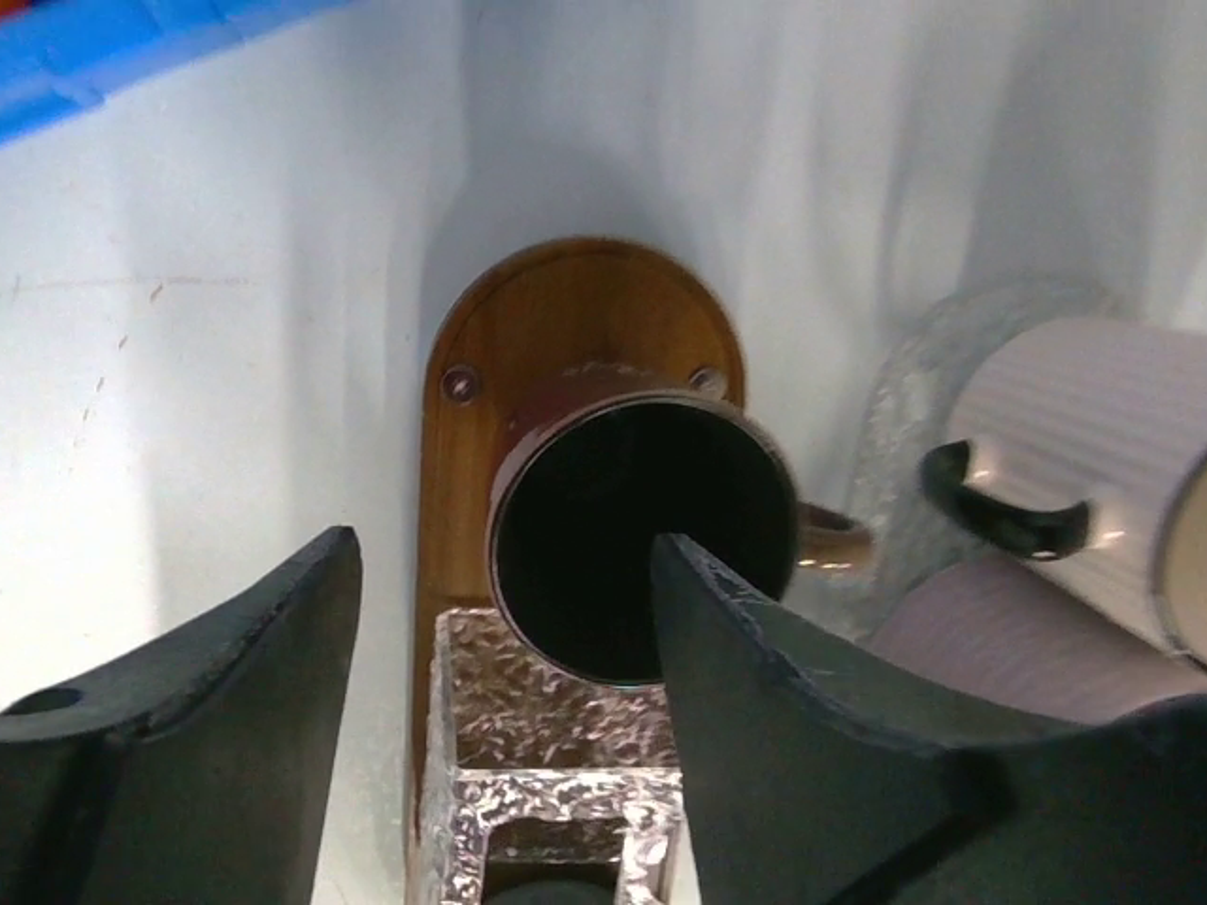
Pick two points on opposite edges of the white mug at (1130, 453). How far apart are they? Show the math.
True span: about 8.8 cm
Endpoints: (1106, 615), (1150, 326)
Apparent span = sqrt((1150 - 1106)^2 + (615 - 326)^2) = 292 px
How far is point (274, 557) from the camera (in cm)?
28.0
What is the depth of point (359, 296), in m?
0.26
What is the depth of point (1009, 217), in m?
0.28
